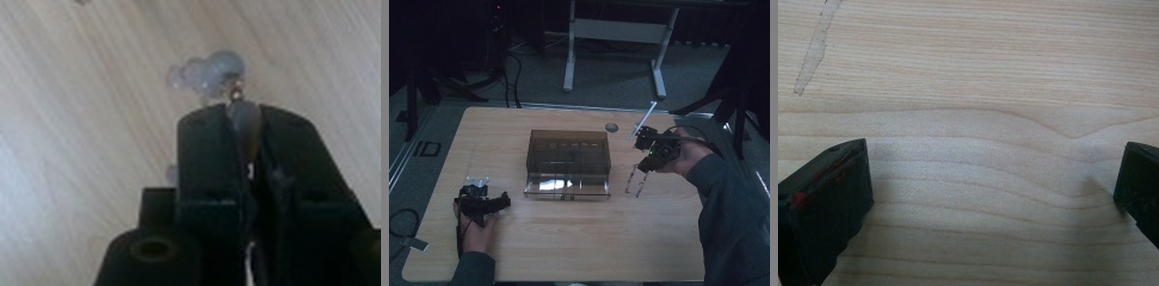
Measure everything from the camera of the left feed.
Of the two, the surface at column 161, row 23 and the surface at column 188, row 181, the one nearest the camera is the surface at column 188, row 181.
The image puts the surface at column 308, row 77 at a depth of 12.4in.
The surface at column 260, row 31 is at a depth of 12.1in.
The Euclidean distance from the surface at column 156, row 260 to the surface at column 4, row 246 measures 10.1in.
The surface at column 4, row 246 sits 12.1in from the camera.
